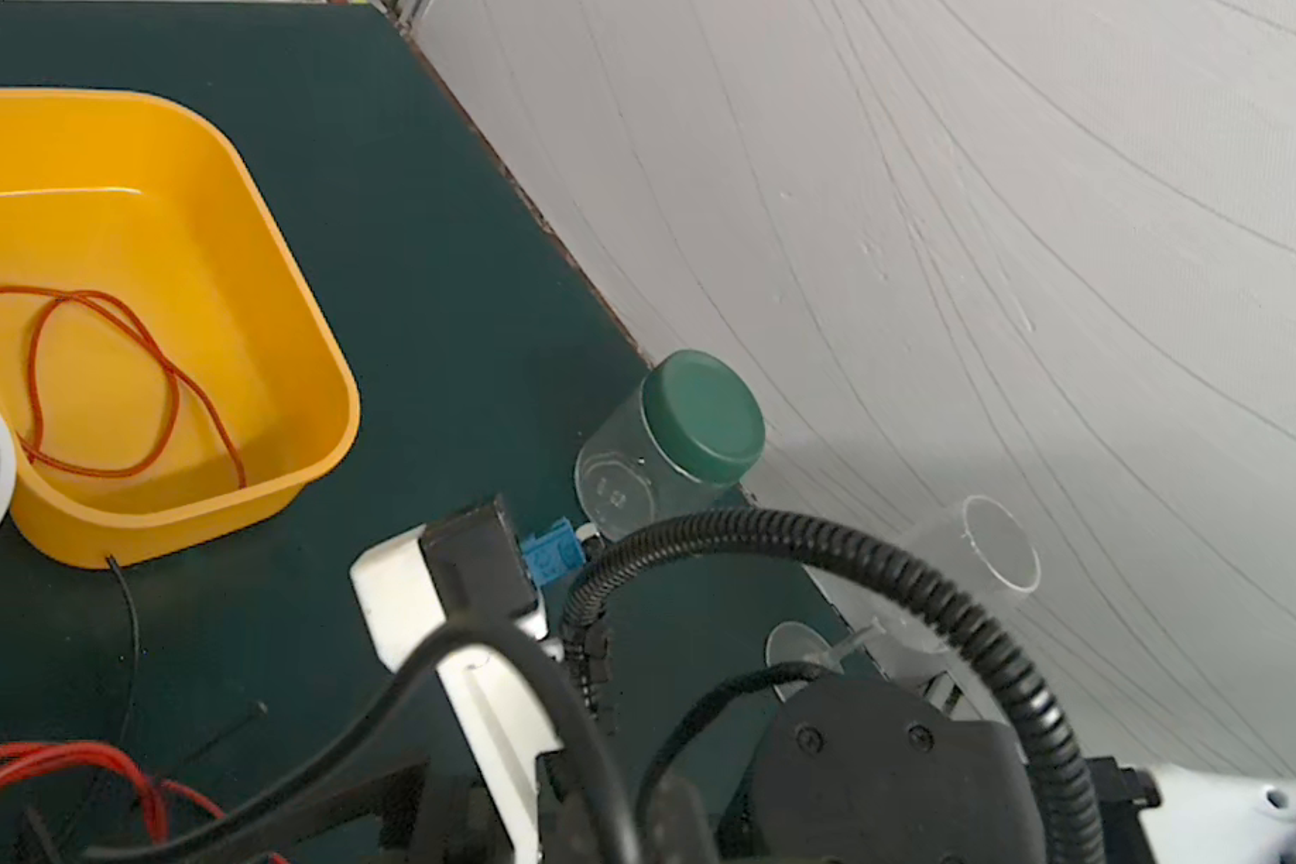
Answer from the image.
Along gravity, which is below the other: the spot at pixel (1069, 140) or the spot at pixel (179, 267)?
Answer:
It's the spot at pixel (179, 267).
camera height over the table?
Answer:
It's 45.5 cm up.
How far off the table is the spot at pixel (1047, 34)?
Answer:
It's 34.9 cm up.
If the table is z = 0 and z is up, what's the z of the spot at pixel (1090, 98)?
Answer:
It's 34.2 cm up.
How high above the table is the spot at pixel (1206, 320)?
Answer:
It's 30.6 cm up.
